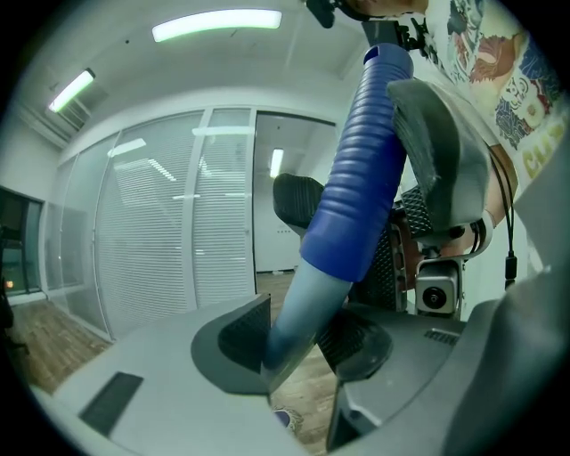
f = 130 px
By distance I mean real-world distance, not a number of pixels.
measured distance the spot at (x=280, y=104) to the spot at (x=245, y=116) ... 42 centimetres
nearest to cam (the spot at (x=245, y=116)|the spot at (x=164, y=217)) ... the spot at (x=164, y=217)
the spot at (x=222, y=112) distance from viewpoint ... 103 centimetres
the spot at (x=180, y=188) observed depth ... 89 centimetres
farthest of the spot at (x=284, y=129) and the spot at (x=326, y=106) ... the spot at (x=284, y=129)
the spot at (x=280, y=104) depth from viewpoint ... 115 centimetres
